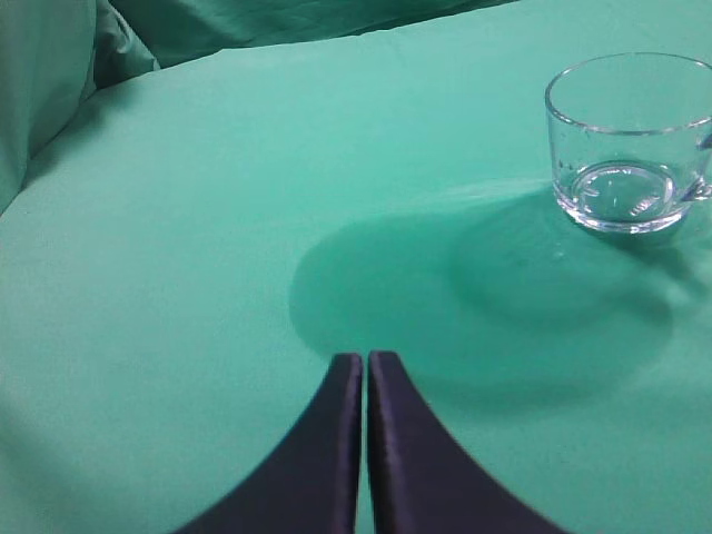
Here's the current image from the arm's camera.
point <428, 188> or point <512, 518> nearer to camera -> Should be point <512, 518>.
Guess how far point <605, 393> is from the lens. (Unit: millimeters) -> Looks like 250 millimeters.
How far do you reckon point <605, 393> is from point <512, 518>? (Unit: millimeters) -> Just about 213 millimeters.
